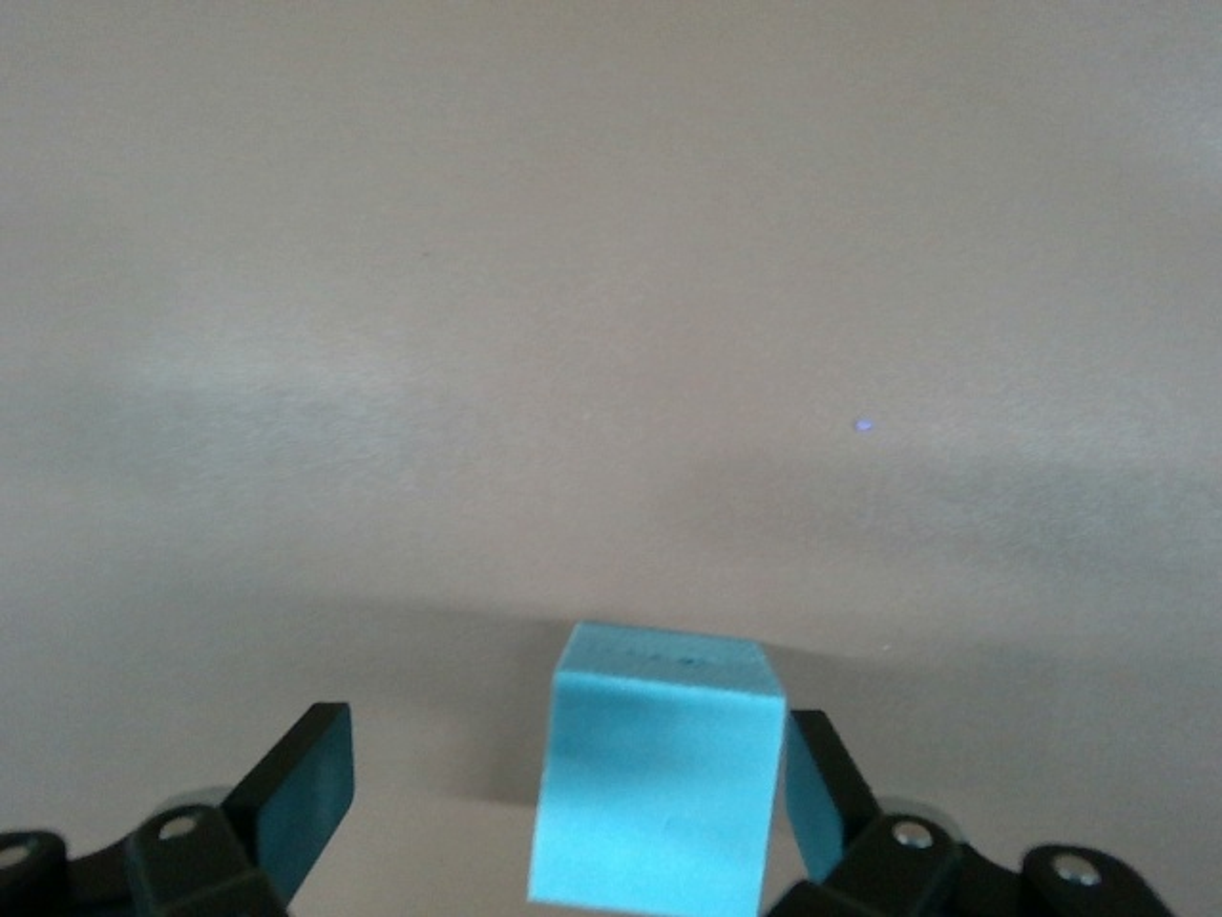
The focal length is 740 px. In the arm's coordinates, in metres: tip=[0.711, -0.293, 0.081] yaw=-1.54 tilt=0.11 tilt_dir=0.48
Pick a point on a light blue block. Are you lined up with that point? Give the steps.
Light blue block: pixel (669, 721)
Spot straight below the gripper: (582, 709)
Error right in the picture: about 0.023 m
Error up in the picture: about -0.004 m
Picture right, in the arm's axes = (cos(yaw), sin(yaw)) = (cos(-1.54), sin(-1.54)) = (0.031, -1.000)
Picture up, in the arm's axes = (-sin(yaw), cos(yaw)) = (1.000, 0.031)
Move = error right * picture right + error up * picture up = 0.023 * (0.031, -1.000) + (-0.004) * (1.000, 0.031) = (-0.003, -0.023) m
Target = tip + move = (0.711, -0.293) + (-0.003, -0.023) = (0.708, -0.316) m
Distance to move = sqrt((-0.003)^2 + (-0.023)^2) = 0.023 m
Lined up (within 0.02 m)? 0.023 >= 0.02, so no
